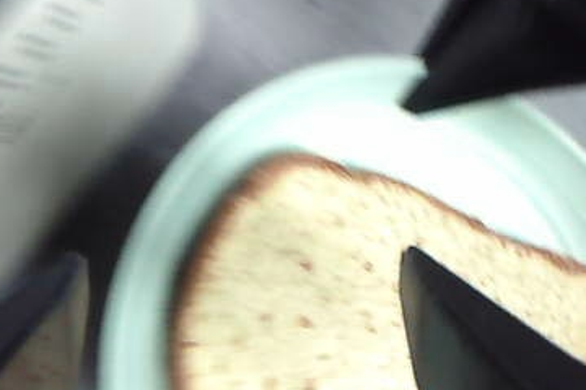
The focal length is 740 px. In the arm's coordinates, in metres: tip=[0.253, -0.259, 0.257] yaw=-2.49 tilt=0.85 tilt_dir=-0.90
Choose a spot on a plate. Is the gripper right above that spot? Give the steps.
Plate: pixel (560, 173)
Spot straight below the gripper: (262, 372)
Offset right in the image ~ 0.112 m
Offset up in the image ~ 0.071 m
Image right, in the arm's axes = (cos(yaw), sin(yaw)) = (cos(-2.49), sin(-2.49)) = (-0.795, -0.606)
Image up, in the arm's axes = (-sin(yaw), cos(yaw)) = (0.606, -0.795)
Move = offset right * image right + offset up * image up = 0.112 * (-0.795, -0.606) + 0.071 * (0.606, -0.795) = (-0.046, -0.124) m
Goal = tip + move = (0.253, -0.259) + (-0.046, -0.124) = (0.207, -0.383) m
Length of the move = sqrt((-0.046)**2 + (-0.124)**2) = 0.132 m
Lined up (within 0.02 m)? 0.132 >= 0.02, so no
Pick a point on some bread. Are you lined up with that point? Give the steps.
Bread: pixel (316, 351)
Spot straight below the gripper: (262, 372)
Offset right in the image ~ 0.017 m
Offset up in the image ~ 0.006 m
Image right, in the arm's axes = (cos(yaw), sin(yaw)) = (cos(-2.49), sin(-2.49)) = (-0.795, -0.606)
Image up, in the arm's axes = (-sin(yaw), cos(yaw)) = (0.606, -0.795)
Move = offset right * image right + offset up * image up = 0.017 * (-0.795, -0.606) + 0.006 * (0.606, -0.795) = (-0.010, -0.015) m
Goal = tip + move = (0.253, -0.259) + (-0.010, -0.015) = (0.243, -0.274) m
Length of the move = sqrt((-0.010)**2 + (-0.015)**2) = 0.018 m
Lined up (within 0.02 m)? 0.018 < 0.02, so yes
